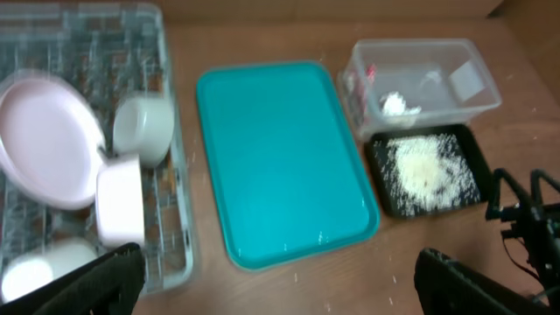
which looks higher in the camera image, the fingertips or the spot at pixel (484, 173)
The spot at pixel (484, 173)
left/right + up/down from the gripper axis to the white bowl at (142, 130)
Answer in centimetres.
Left: 20.6 cm, down: 7.6 cm
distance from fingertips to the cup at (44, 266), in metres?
0.382 m
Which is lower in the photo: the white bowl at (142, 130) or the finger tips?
The finger tips
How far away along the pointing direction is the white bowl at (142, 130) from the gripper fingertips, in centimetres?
32.3 cm
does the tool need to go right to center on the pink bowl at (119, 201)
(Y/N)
N
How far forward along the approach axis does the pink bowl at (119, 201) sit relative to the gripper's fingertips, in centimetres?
20.9 cm
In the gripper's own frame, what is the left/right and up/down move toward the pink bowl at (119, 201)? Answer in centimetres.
Left: 19.3 cm, down: 12.3 cm
